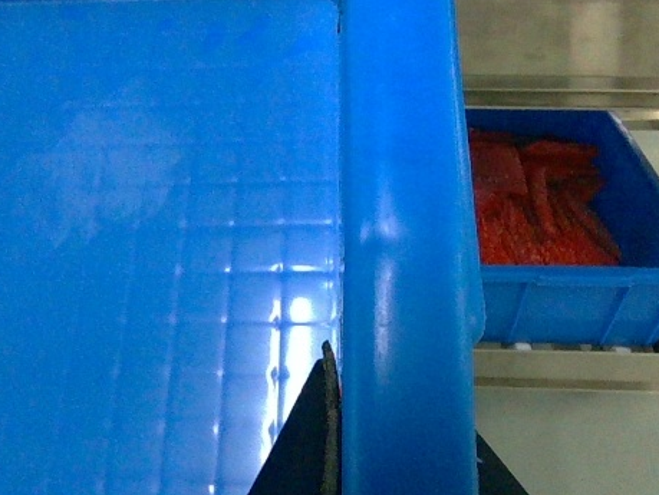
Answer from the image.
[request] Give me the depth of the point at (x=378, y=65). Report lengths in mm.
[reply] 83 millimeters
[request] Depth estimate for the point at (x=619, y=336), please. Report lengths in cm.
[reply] 91.4 centimeters
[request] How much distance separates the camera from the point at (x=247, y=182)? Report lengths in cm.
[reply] 25.6 centimeters
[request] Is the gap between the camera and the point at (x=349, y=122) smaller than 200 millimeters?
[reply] Yes
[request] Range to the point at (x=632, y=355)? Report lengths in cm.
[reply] 91.9 centimeters
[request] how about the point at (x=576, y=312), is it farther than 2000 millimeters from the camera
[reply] No
